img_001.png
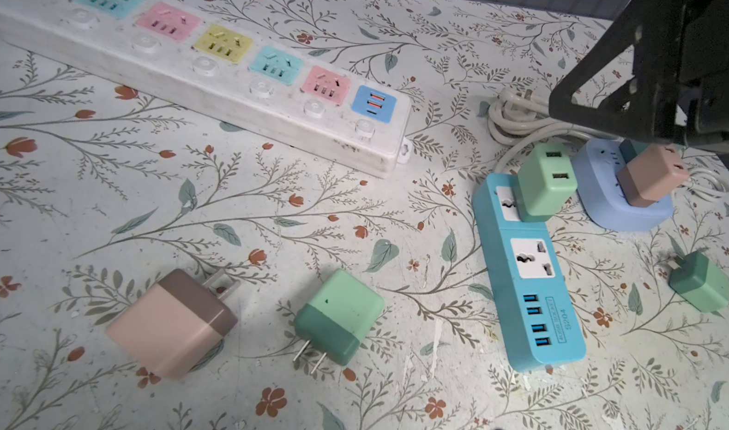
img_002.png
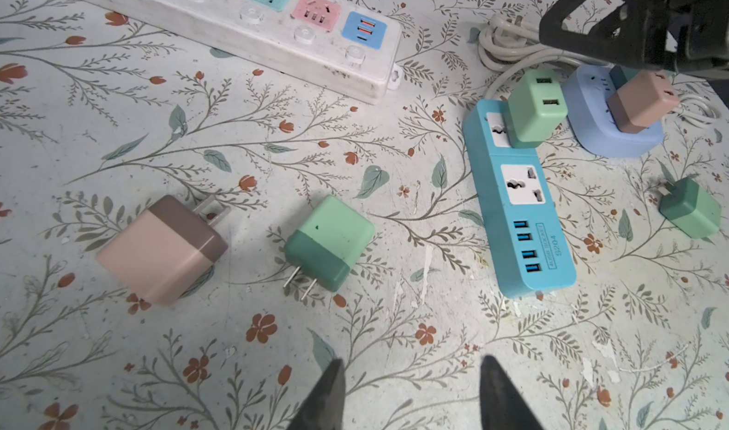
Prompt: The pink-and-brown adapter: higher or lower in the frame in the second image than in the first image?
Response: Higher.

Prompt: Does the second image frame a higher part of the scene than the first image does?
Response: No.

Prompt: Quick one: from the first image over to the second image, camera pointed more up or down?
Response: Down.

